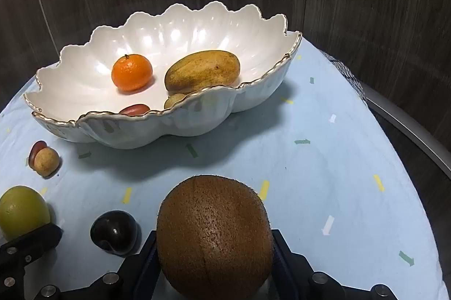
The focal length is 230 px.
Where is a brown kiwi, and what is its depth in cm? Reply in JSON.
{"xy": [214, 234], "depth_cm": 8.5}
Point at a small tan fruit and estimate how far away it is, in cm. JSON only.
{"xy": [47, 160], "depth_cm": 16.3}
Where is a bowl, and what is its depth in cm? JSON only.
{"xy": [78, 103], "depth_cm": 21.1}
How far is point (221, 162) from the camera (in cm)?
16.5
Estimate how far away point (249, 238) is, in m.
0.087
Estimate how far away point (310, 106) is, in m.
0.198
